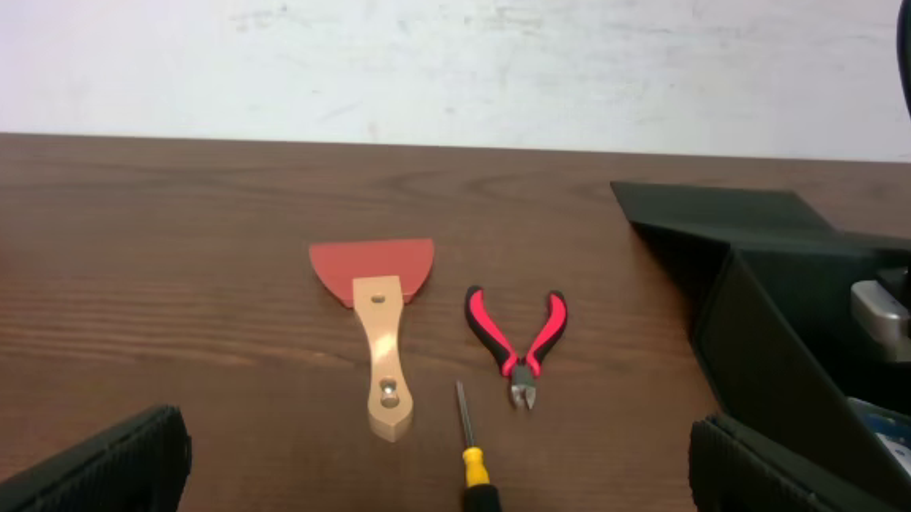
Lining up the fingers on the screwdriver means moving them 1.9 centimeters right and 13.9 centimeters down.
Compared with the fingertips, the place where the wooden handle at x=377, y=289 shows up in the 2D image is higher.
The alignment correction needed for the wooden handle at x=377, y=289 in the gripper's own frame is 4.6 centimeters left and 11.0 centimeters down.
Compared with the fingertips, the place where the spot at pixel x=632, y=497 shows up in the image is lower.
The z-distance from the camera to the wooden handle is 36.6 centimeters.
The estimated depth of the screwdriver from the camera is 23.9 centimeters.
